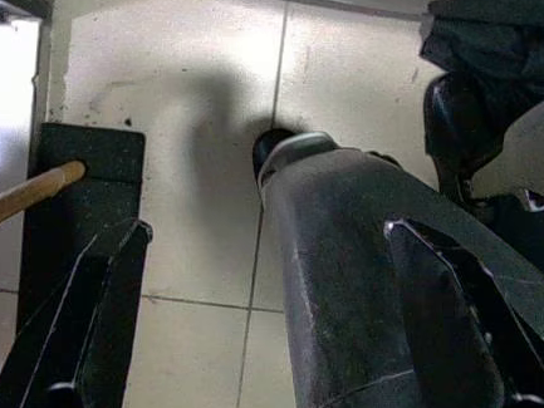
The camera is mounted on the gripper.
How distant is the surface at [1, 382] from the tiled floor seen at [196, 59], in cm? My estimate is 58.2 cm.
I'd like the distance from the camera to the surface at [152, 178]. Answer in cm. The depth is 63.3 cm.
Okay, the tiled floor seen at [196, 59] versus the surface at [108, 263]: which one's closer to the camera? The surface at [108, 263] sits closer.
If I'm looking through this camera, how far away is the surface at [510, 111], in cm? I'd estimate 58.7 cm.
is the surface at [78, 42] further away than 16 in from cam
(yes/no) Yes
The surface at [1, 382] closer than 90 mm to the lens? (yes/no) Yes
